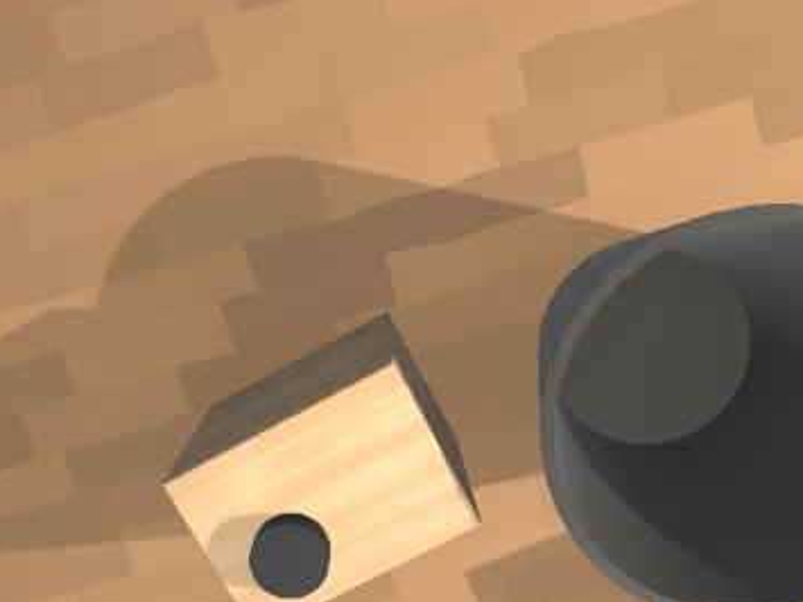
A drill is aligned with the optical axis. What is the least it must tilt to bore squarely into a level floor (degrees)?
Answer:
about 9 degrees
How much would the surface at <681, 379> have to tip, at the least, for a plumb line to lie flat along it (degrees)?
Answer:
about 90 degrees
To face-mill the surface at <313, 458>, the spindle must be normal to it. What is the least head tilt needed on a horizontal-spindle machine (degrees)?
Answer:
about 90 degrees
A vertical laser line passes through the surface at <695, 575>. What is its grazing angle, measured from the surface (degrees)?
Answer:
about 10 degrees
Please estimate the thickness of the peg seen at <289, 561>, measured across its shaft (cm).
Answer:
about 2 cm
